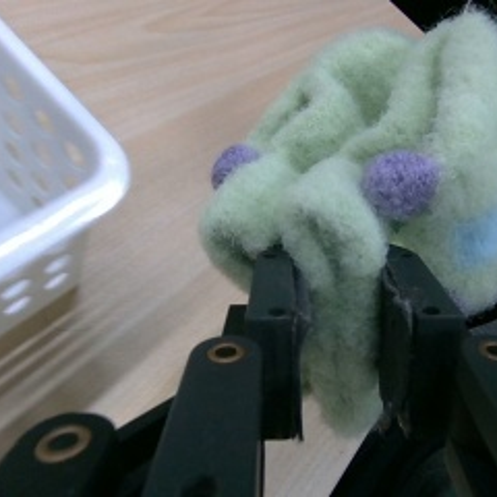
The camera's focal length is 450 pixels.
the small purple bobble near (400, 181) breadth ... 0.014 m
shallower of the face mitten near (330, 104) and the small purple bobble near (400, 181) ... the small purple bobble
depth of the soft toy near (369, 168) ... 0.090 m
